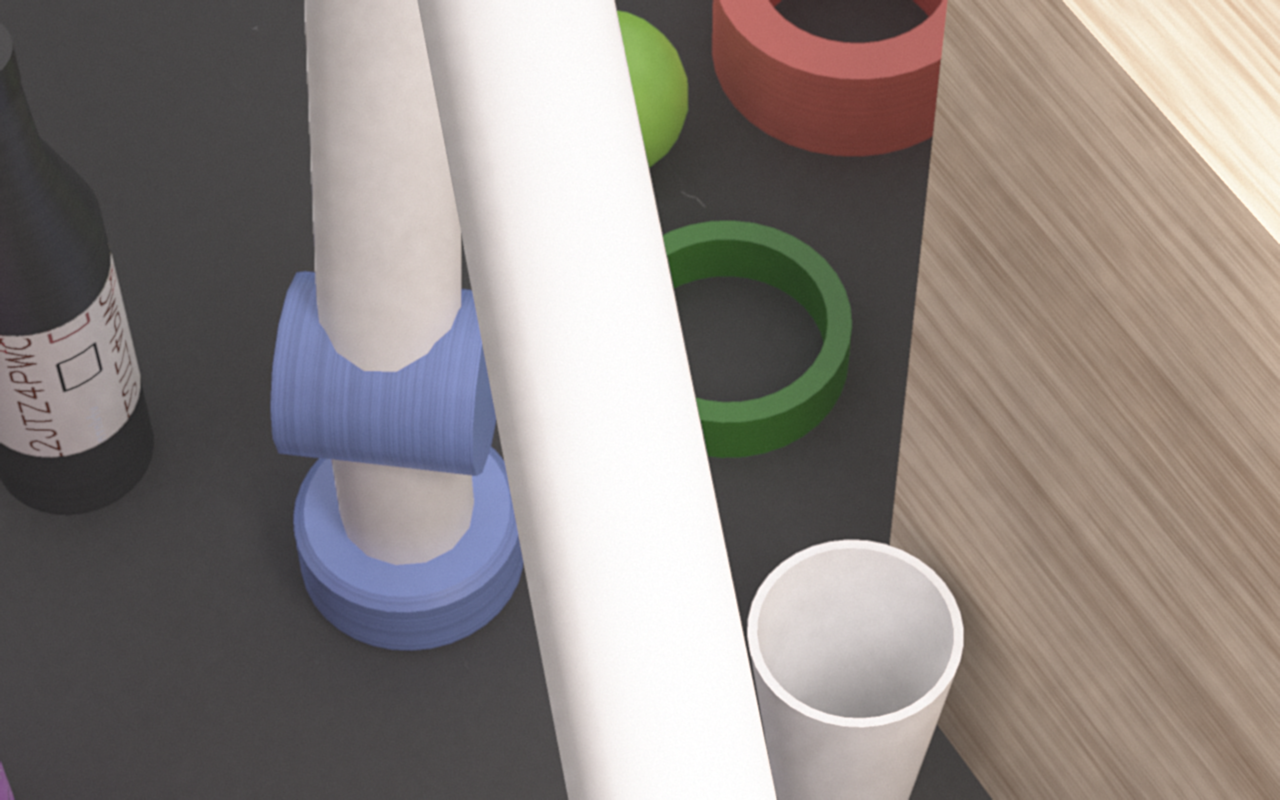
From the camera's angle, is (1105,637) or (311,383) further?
(311,383)

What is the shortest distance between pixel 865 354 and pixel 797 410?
0.052m

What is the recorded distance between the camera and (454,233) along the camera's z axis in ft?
3.469

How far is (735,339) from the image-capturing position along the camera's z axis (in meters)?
1.259

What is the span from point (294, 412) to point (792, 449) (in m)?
0.228

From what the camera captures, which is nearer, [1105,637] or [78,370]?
[1105,637]

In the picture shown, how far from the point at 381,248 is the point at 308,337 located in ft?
0.173

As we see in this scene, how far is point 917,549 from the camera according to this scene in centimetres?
110.2

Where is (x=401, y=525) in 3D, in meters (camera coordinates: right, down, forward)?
(-0.083, 0.044, 1.141)

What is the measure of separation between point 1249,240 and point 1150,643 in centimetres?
19.8

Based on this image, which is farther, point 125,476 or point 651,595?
point 125,476

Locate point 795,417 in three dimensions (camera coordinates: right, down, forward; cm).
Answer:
(5.8, 0.7, 121.9)

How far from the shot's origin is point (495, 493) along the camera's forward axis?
117.8cm

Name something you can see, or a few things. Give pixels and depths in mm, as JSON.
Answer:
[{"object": "cup", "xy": [851, 664], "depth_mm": 1136}]

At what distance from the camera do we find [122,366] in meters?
1.171

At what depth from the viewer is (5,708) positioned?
3.839ft

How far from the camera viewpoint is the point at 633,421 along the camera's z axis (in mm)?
765

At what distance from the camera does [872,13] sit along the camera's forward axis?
135.1cm
